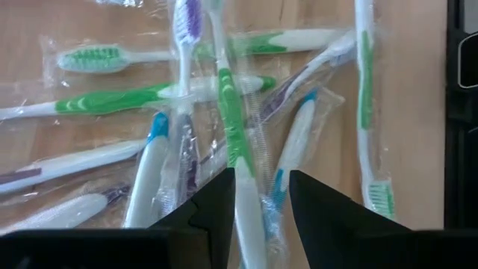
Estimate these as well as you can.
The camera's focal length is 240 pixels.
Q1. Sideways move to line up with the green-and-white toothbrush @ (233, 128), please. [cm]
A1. 1.4 left

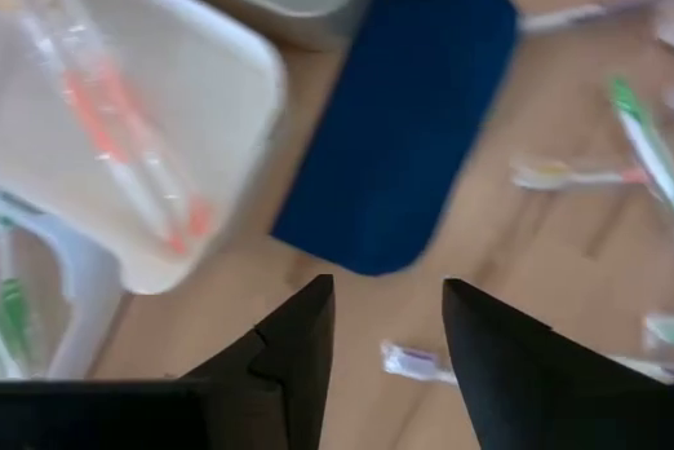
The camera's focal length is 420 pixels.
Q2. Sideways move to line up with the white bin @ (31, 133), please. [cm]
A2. 21.3 left

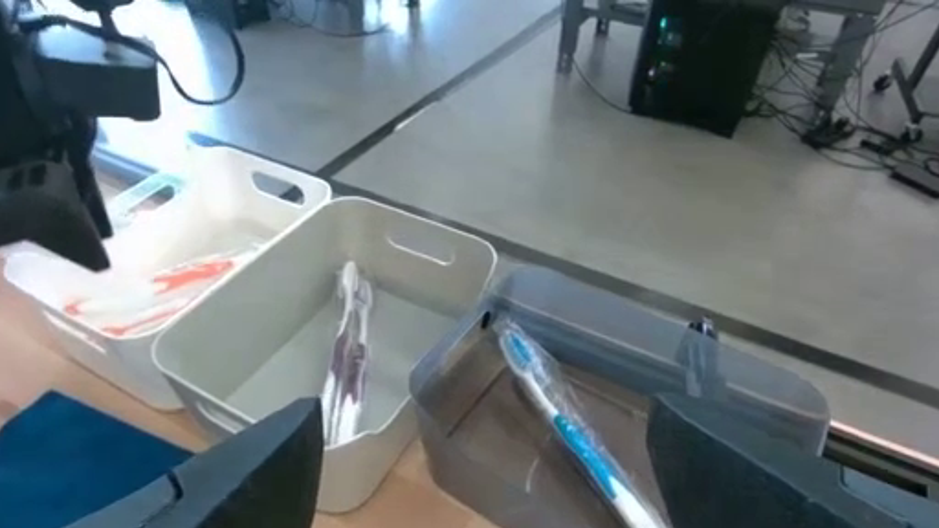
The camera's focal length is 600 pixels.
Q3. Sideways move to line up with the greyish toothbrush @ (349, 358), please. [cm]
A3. 7.7 left

